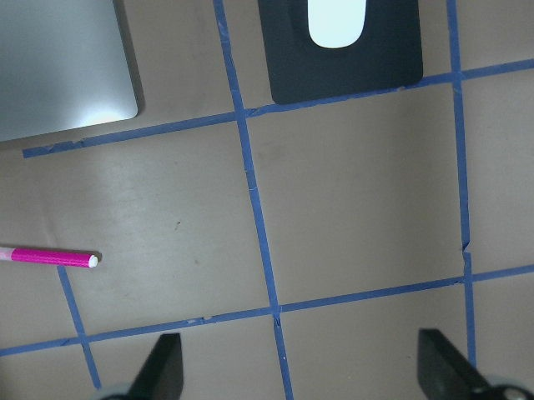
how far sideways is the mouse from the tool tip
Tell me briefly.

Approximately 0.058 meters to the right.

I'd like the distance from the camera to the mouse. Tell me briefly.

Looks like 0.395 meters.

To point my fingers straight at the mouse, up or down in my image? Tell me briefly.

Up from the camera's view.

